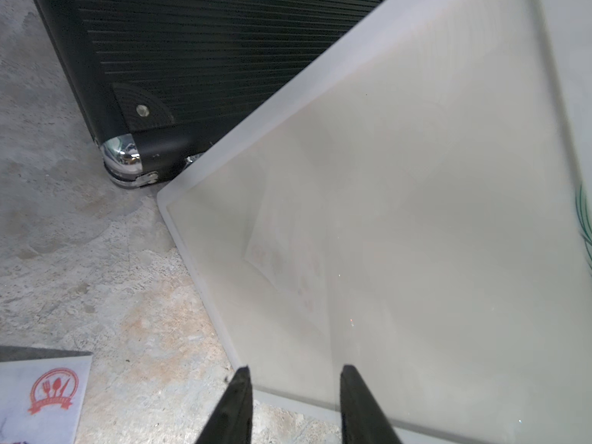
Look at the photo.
Compute the depth of the spot at pixel <69, 324> in camera coordinates. Reply in plain English.
Roughly 160 mm from the viewpoint.
Work out how far the spot at pixel <490, 170> is from the spot at pixel <359, 77>. Reply in plain English.
Close to 51 mm.
Q: distance between the spot at pixel <459, 291> and the spot at pixel <376, 39>? Reply in plain English.
I get 85 mm.
Range to the spot at pixel <376, 39>? Reply in plain English.
It's about 85 mm away.
